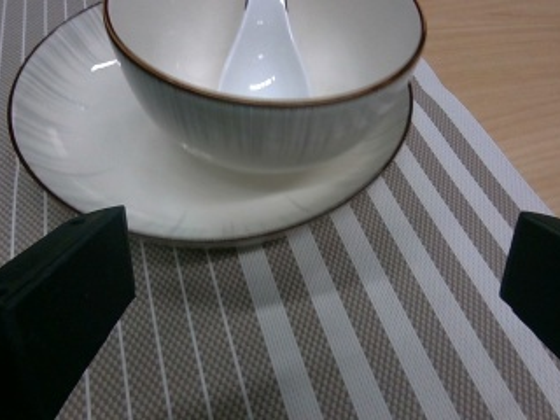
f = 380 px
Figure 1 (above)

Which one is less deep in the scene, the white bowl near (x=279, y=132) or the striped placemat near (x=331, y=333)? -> the white bowl
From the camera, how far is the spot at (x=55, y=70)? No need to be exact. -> 18 cm
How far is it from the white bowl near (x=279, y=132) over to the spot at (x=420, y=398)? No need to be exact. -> 11 cm
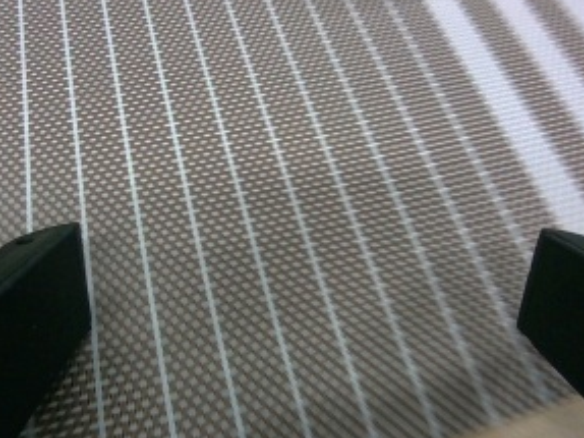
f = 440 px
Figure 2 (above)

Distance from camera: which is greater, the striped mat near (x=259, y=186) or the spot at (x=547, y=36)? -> the spot at (x=547, y=36)
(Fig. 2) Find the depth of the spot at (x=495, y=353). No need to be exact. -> 10 cm
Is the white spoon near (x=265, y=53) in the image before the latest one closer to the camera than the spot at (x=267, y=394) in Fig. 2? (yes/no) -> no
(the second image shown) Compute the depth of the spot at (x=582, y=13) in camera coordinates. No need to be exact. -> 16 cm
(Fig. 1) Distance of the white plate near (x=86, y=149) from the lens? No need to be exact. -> 18 cm
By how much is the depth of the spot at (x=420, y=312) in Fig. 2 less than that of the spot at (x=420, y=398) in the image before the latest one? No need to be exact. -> 3 cm
